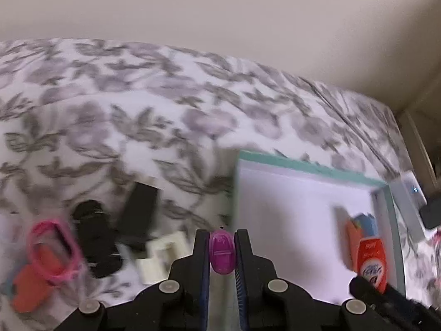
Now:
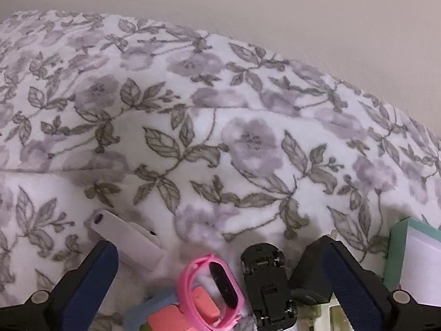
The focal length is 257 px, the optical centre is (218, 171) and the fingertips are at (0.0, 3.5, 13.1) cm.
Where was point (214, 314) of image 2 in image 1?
[55, 266]
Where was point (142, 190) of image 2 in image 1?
[3, 182]
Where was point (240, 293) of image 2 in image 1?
[76, 246]
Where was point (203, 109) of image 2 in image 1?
[47, 105]
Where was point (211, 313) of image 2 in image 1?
[53, 266]
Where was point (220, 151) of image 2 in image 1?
[59, 136]
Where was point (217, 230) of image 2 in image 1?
[58, 199]
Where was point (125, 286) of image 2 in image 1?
[3, 261]
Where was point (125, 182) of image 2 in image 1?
out of view
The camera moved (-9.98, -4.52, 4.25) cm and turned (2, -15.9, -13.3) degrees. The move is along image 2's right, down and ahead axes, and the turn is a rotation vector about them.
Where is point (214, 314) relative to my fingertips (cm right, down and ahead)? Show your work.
Match in image 1: (55, 266)
Lens distortion: too large to triangulate
Estimated depth ≈ 17.0 cm
Right of the camera ≈ -0.3 cm
Down from the camera ≈ 10.7 cm
From the fingertips = (right, down, depth) - fingertips = (-0.3, 10.7, 17.0) - (0.0, 3.5, 13.1) = (-0.3, 7.2, 3.9) cm
Between the fingers? no
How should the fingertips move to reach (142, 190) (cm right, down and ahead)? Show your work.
Match in image 1: (3, 182)
Lens distortion: too large to triangulate
Estimated depth ≈ 22.5 cm
Right of the camera ≈ -6.9 cm
Down from the camera ≈ 1.8 cm
From the fingertips = (right, down, depth) - fingertips = (-6.9, 1.8, 22.5) - (0.0, 3.5, 13.1) = (-6.9, -1.7, 9.4) cm
Between the fingers? no
